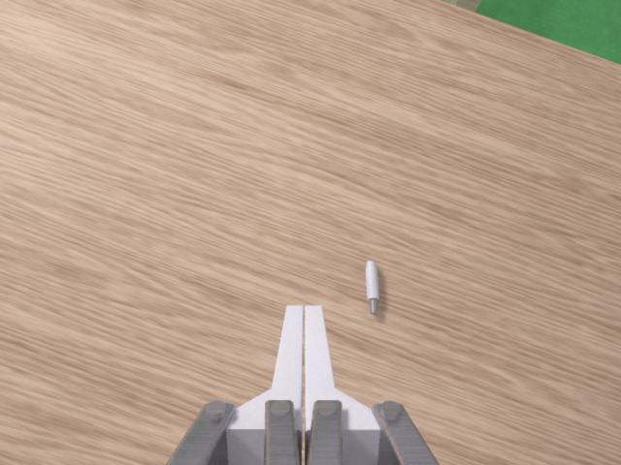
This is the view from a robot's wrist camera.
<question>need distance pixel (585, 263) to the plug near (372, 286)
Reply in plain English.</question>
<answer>Roughly 18.6 centimetres.</answer>
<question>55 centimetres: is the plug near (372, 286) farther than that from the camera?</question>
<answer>no</answer>
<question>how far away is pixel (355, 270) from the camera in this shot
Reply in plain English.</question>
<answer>I'd say 31.0 centimetres.</answer>
